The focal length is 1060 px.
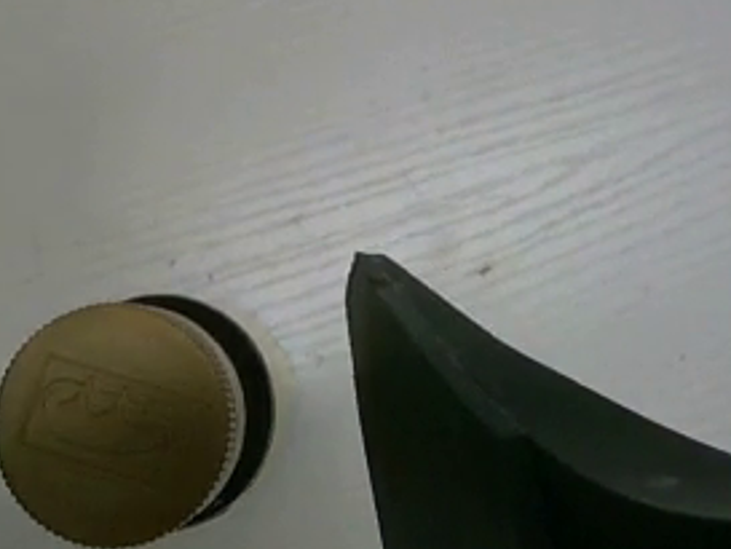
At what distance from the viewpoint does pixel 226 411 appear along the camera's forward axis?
116 millimetres

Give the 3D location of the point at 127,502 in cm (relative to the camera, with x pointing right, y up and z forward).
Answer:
(-2.5, -2.4, 11.3)

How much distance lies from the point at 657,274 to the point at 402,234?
0.210 feet

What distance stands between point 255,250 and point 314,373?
0.035m

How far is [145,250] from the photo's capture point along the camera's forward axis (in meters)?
0.272

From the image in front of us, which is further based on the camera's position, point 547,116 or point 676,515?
point 547,116

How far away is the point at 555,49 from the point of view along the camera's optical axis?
28.7cm

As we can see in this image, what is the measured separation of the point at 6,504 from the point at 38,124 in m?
0.099

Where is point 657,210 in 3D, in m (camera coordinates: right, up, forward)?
(0.073, 0.017, 0.285)

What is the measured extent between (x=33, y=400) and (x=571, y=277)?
190 millimetres

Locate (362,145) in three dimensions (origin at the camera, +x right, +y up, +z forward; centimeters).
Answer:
(-0.1, 3.4, 28.0)

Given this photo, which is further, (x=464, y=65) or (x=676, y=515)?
(x=464, y=65)

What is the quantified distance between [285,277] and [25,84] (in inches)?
3.45

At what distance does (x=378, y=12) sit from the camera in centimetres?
28.4

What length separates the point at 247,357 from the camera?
0.271m

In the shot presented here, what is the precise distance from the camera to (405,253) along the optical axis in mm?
278

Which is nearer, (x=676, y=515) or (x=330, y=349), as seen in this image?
(x=676, y=515)

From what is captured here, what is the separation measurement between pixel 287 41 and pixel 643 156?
0.097 metres

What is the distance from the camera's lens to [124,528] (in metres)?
0.113

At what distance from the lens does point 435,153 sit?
282 mm

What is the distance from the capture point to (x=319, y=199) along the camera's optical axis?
278 millimetres
